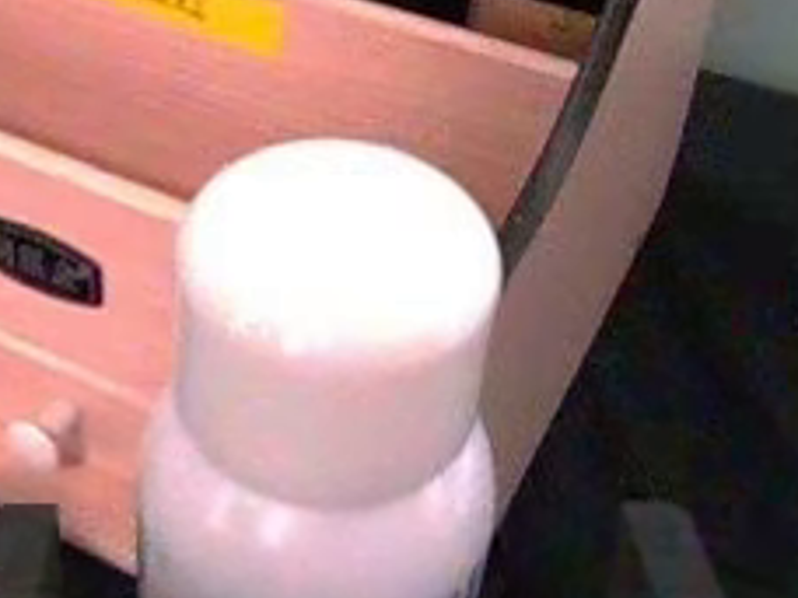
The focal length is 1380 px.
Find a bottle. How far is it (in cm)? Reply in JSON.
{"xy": [320, 463], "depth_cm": 14.3}
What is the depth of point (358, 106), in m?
0.276
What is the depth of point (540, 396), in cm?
29.1
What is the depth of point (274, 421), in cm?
14.1
